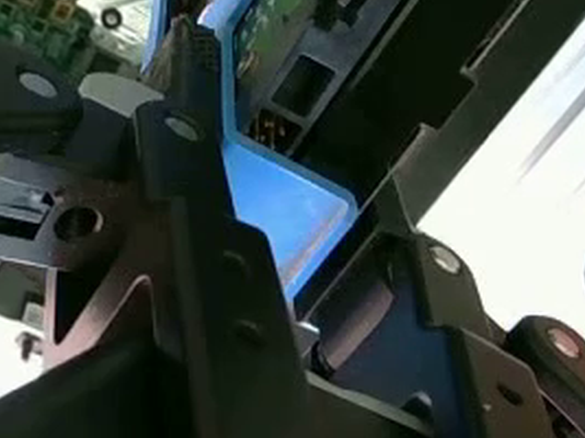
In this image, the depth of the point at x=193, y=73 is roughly 13.4 cm.
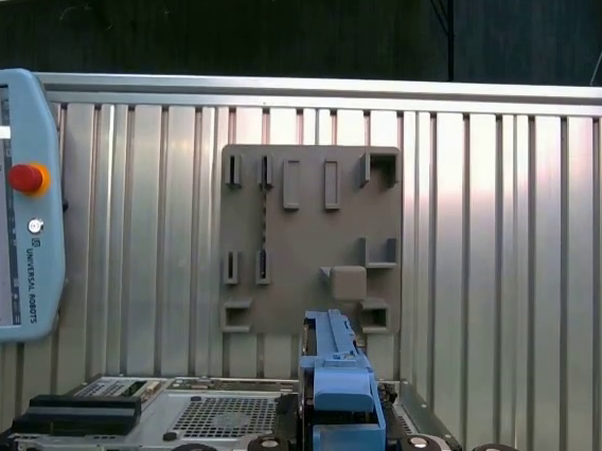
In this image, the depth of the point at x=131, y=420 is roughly 33.7 cm.
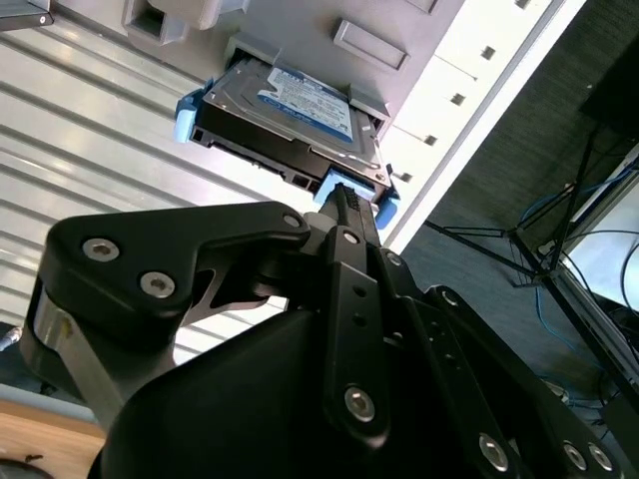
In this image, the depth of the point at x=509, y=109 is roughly 113.2 cm.
